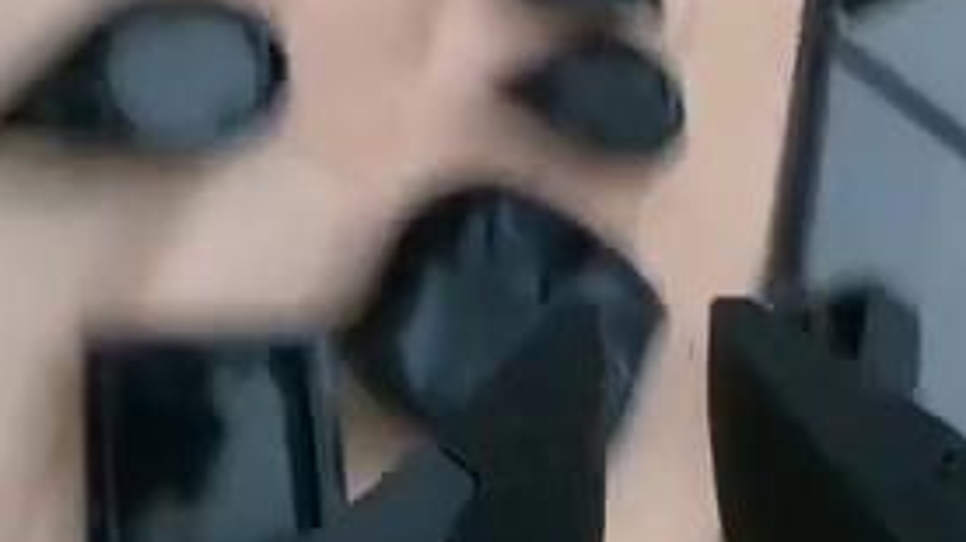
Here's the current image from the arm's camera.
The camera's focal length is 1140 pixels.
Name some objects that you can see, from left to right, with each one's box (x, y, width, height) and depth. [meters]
1. black plastic part: [340, 185, 325, 256]; 0.318 m
2. black plastic part: [504, 28, 182, 129]; 0.383 m

